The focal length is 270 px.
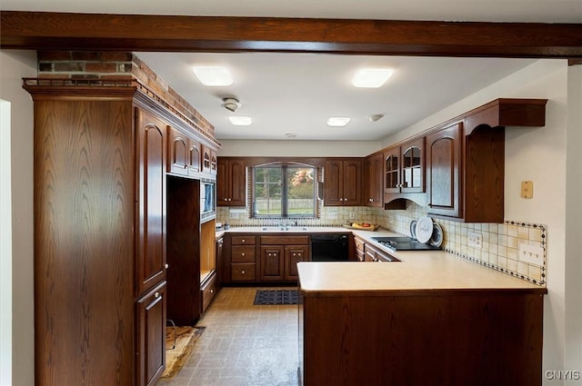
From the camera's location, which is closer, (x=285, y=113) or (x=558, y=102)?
(x=558, y=102)

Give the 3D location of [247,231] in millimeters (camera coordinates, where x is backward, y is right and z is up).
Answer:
(-4227, -682, -603)

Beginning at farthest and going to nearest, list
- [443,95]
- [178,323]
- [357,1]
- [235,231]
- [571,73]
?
1. [235,231]
2. [178,323]
3. [443,95]
4. [571,73]
5. [357,1]

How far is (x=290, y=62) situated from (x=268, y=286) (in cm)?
337

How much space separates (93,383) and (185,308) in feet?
4.47

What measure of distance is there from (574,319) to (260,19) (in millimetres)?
2439

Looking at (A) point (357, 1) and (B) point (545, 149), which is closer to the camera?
(A) point (357, 1)

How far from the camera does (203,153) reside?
302 cm

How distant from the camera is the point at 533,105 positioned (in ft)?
5.59

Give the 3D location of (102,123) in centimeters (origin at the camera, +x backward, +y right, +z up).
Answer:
(-162, -114, 42)

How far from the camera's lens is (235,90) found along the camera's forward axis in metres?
2.37

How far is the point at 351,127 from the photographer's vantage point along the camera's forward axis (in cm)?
380

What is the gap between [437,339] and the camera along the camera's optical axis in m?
1.69

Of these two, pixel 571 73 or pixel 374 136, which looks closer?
pixel 571 73

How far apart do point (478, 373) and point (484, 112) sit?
172 centimetres

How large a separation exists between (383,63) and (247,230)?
3.18m

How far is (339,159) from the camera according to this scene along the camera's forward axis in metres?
4.66

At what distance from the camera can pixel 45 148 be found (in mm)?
1598

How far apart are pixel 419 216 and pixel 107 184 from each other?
3.30 m

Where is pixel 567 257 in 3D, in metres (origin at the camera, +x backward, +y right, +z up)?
(-1.58, 1.64, -0.38)

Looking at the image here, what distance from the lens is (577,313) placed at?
1.58 m

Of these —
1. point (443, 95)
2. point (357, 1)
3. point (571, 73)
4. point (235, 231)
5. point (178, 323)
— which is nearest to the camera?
point (357, 1)

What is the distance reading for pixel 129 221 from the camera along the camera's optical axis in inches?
64.6
